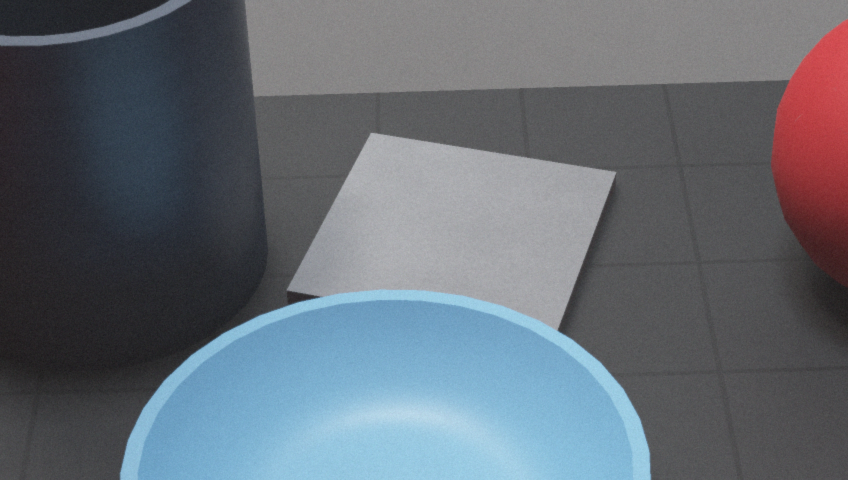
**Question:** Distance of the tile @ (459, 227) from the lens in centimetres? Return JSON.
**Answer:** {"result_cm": 43}

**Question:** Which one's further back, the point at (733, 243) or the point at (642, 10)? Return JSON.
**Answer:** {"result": "point at (642, 10)"}

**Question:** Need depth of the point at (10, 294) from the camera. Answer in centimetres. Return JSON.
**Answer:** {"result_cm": 40}

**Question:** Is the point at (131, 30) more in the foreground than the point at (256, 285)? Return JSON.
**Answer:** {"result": true}

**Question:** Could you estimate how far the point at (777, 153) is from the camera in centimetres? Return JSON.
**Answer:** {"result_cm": 41}

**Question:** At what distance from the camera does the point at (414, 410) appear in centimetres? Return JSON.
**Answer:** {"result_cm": 39}

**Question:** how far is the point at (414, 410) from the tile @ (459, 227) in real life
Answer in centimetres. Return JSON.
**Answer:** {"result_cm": 6}

